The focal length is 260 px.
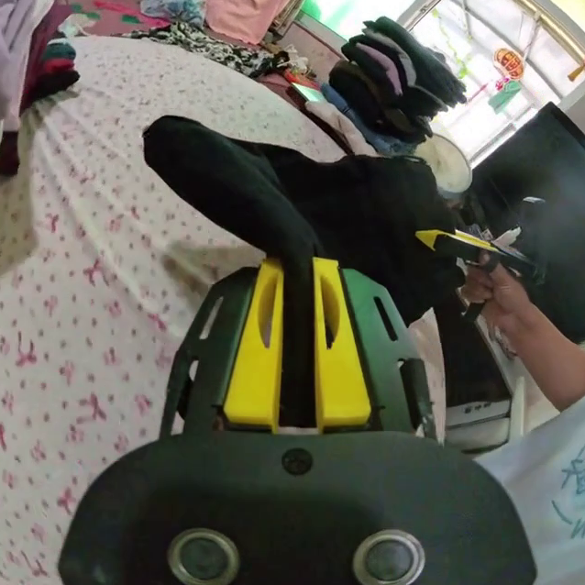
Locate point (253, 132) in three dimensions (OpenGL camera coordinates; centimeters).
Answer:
(-9.5, 37.4, -53.3)

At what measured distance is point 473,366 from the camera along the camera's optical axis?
31.31 inches

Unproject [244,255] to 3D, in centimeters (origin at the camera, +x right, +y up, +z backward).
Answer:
(-7.2, 5.5, -37.9)

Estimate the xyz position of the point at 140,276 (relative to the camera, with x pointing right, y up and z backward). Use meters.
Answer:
(-0.184, 0.016, -0.283)

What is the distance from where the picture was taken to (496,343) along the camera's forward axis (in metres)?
0.76

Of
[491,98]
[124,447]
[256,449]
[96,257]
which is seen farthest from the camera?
[491,98]

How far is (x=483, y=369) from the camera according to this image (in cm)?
77.3

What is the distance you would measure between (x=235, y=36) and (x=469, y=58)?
372.3 centimetres

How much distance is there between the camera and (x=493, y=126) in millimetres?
2658

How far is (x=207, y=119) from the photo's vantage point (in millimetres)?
467

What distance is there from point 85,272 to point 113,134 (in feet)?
0.87

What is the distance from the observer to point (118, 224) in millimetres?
288

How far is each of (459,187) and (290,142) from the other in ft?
2.65

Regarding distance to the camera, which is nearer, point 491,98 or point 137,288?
point 137,288

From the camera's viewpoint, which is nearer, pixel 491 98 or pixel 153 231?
pixel 153 231

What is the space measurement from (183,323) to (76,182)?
256 mm

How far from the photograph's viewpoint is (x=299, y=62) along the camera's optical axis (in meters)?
1.10

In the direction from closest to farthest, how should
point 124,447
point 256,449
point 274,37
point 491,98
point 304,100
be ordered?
point 256,449, point 124,447, point 304,100, point 274,37, point 491,98

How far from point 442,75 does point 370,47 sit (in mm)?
246

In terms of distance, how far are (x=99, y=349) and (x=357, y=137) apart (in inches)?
32.25

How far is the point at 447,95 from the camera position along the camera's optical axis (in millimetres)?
598

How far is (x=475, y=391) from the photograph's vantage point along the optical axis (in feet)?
2.73

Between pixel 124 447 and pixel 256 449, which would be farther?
pixel 124 447
